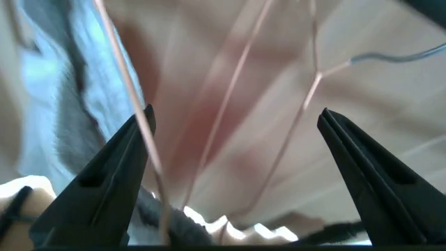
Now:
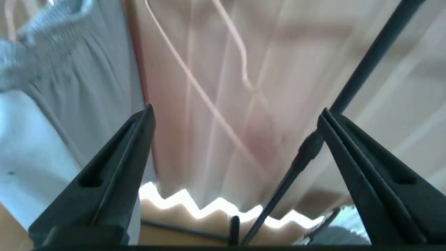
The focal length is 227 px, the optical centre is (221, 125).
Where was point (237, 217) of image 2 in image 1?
[201, 227]
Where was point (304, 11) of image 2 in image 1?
[350, 82]
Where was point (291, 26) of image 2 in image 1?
[330, 91]
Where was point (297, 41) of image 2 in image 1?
[329, 105]
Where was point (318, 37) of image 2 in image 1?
[349, 105]
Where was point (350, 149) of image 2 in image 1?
on the gripper
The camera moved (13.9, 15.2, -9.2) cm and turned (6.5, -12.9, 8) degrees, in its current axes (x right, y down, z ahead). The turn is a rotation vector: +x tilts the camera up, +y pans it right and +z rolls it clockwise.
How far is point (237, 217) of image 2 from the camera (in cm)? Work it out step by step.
In image 1: (201, 227)
Lens distortion: small
With the camera's turn undone = (201, 227) rotated by (-6.5, 12.9, -8) degrees = (270, 260)
Shift in y = 260 - 217 = 43 px
Pixels from centre = 260 - 125 = 135 px
Depth = (focal length · move down - pixels from centre · move ahead) / shift = (227 · 15.2 - 135 · (-9.2)) / 43 = (3450.4 - (-1242)) / 43 = 4692.4 / 43 = 109.1 cm
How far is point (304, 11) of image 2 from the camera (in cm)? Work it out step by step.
In image 1: (350, 82)
Lens distortion: small
With the camera's turn undone = (350, 82) rotated by (-6.5, 12.9, -8) degrees = (418, 79)
Shift in x = 418 - 304 = 114 px
Pixels from centre = 418 - 221 = 197 px
Depth = (focal length · move right - pixels from centre · move ahead) / shift = (227 · 13.9 - 197 · (-9.2)) / 114 = (3155.3 - (-1812.4)) / 114 = 4967.7 / 114 = 43.6 cm
